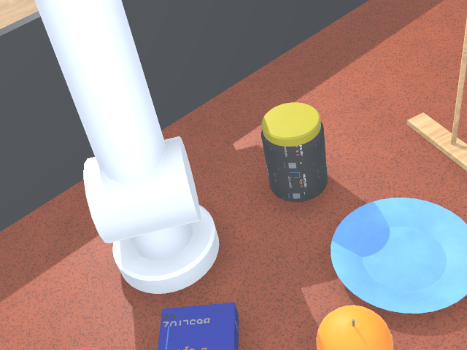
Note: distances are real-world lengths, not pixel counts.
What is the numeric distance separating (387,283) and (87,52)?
16.16 inches

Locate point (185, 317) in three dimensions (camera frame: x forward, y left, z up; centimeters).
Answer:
(61.9, 5.3, -15.9)

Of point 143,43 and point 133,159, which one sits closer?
point 133,159

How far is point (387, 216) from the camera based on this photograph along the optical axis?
69.7 cm

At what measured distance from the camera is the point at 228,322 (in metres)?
0.605

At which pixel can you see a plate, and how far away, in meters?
(403, 255), 0.658 meters

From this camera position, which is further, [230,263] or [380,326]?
[230,263]

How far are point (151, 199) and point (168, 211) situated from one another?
0.076 ft

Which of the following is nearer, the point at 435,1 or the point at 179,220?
the point at 179,220

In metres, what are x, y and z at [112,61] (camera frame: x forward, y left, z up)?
(0.532, 0.117, 0.109)

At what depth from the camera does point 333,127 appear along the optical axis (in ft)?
2.798

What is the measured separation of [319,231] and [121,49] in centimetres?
34.1

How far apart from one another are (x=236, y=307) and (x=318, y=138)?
0.231m

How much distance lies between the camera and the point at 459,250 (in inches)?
25.27

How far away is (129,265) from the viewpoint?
0.679m

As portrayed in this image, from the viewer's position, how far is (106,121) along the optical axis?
559 millimetres

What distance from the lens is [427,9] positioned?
1.055 meters

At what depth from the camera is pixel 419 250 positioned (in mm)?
659
